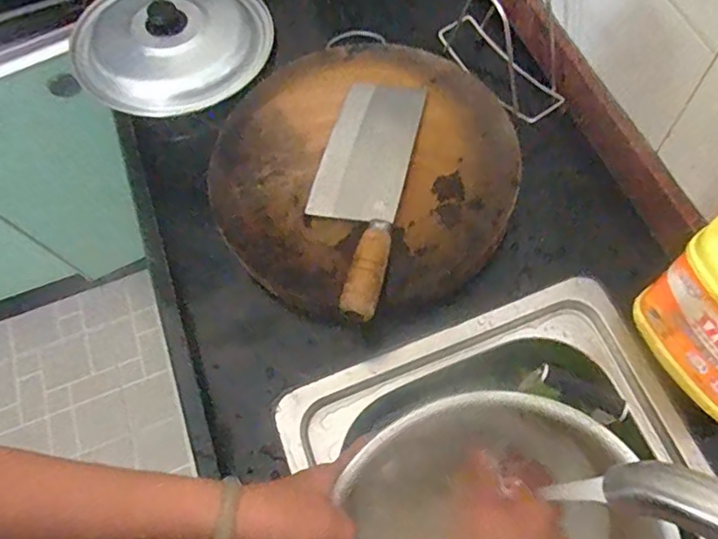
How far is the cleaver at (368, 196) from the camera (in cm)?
59.7
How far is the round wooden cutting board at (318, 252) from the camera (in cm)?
64.2
